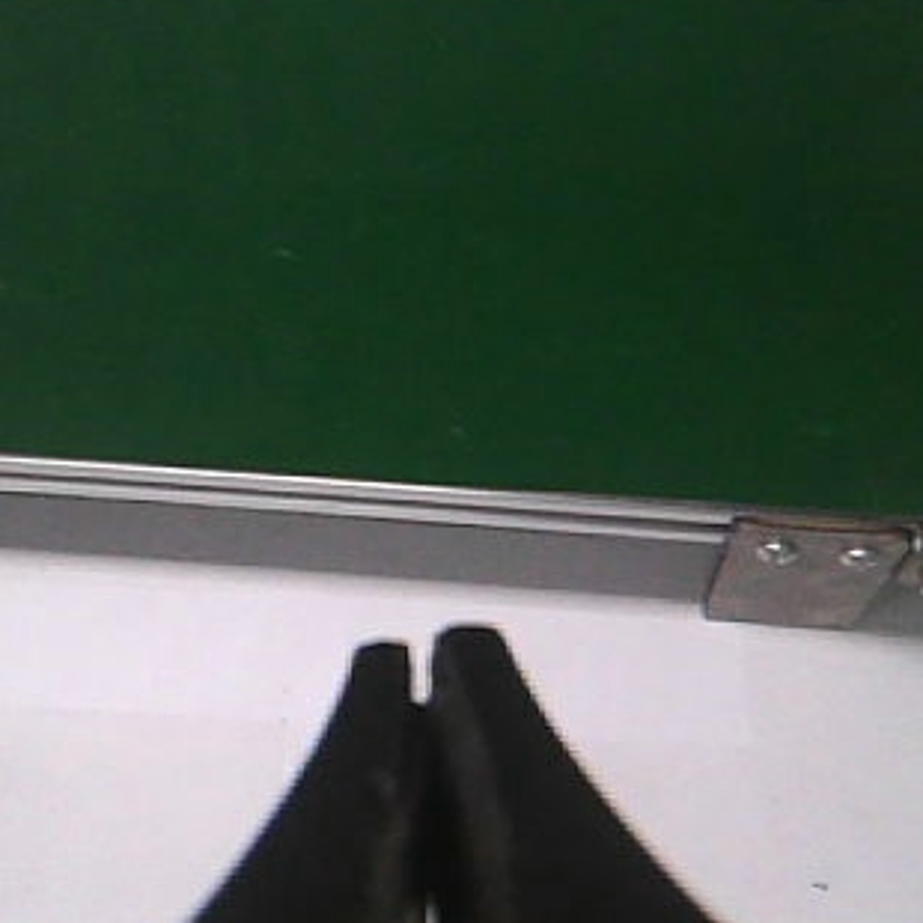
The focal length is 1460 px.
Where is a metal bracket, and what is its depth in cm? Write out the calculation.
Position in the image: (793, 570)
Edge pixels: (718, 566), (891, 579)
Span in the image = √((891 - 718)² + (579 - 566)²) = 173 px
Actual span ≈ 3.5 cm
Distance from the camera = focal length · actual span / span in the image = 1460 · 3.5 / 173 = 29.5 cm
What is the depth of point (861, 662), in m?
0.34
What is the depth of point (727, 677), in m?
0.34
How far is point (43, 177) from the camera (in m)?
0.32
